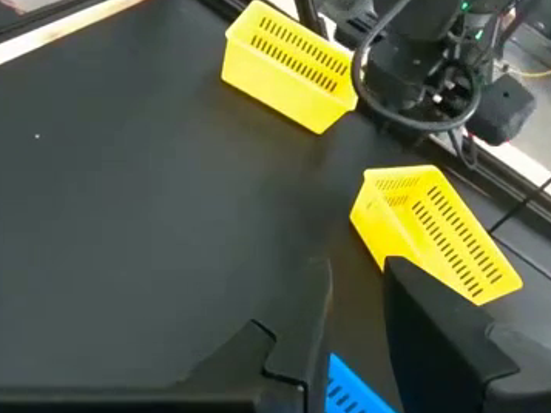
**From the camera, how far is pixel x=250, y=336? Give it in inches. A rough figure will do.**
3

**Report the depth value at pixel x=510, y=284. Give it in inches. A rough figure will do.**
18

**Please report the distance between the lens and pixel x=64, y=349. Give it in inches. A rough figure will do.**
12

